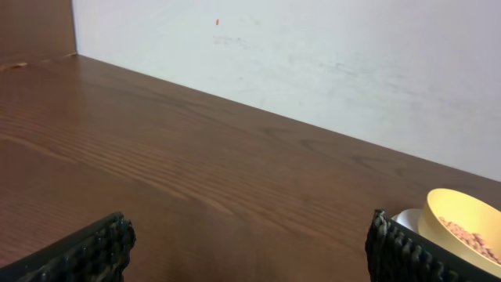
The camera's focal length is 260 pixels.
my fingertips and the pale-yellow bowl at (449, 204), less than 30 cm apart? Return a boolean. -> False
